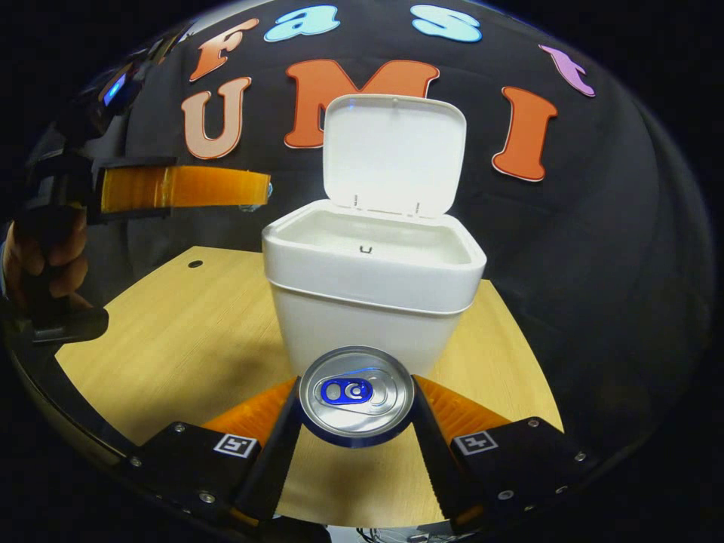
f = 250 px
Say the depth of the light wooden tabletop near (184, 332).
41.0 cm
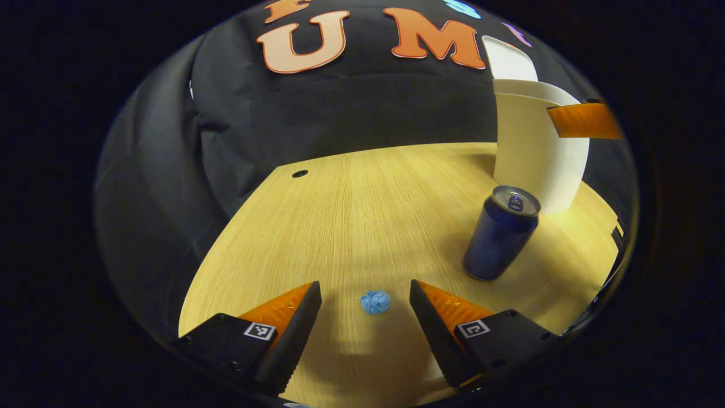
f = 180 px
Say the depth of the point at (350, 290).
18.0 cm
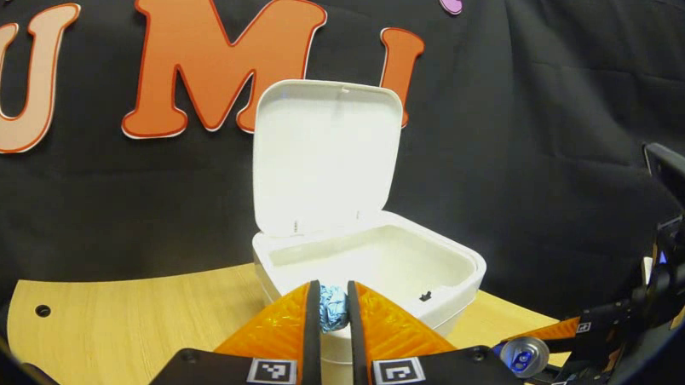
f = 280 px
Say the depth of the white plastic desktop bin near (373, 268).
40.7 cm
